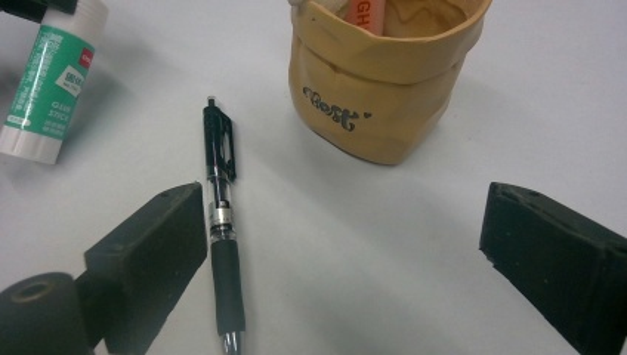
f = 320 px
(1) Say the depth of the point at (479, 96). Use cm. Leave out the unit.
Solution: 19.1
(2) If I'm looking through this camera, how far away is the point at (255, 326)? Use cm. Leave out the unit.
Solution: 13.2
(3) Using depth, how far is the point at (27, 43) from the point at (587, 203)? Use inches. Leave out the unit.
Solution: 15.2
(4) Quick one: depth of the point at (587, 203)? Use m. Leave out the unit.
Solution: 0.151
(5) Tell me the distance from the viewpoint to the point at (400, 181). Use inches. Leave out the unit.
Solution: 6.5
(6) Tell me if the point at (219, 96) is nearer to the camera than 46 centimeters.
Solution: yes
